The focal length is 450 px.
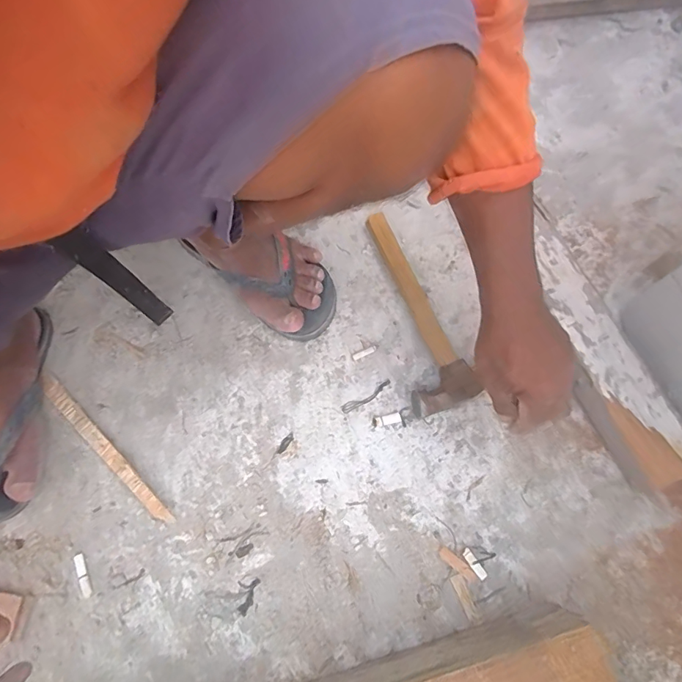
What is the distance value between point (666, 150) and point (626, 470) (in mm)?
464

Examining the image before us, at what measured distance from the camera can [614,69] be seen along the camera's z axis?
2.294 ft

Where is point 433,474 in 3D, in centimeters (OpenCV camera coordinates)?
(10.1, 14.6, 49.0)

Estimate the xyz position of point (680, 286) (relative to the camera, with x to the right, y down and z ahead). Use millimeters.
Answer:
(351, -56, 463)

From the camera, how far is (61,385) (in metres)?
0.513

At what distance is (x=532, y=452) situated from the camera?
1.637 ft

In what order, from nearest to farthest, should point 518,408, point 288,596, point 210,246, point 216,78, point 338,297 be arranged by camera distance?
point 216,78, point 518,408, point 288,596, point 210,246, point 338,297

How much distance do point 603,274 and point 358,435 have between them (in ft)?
1.225

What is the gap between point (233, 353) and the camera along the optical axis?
1.738 ft

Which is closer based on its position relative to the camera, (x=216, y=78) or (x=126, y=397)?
(x=216, y=78)

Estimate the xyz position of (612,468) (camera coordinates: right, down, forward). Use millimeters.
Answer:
(299, 141, 493)

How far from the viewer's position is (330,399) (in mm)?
515

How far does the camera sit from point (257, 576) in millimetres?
450

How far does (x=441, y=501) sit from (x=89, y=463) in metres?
0.382

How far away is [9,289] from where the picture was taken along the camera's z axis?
0.322 meters

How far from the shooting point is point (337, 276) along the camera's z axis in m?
0.570

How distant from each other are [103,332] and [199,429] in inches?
6.81

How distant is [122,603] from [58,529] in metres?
0.103

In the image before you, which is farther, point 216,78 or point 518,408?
point 518,408

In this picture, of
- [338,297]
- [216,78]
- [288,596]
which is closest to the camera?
[216,78]

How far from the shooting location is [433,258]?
1.909ft

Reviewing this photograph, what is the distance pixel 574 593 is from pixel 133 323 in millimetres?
567
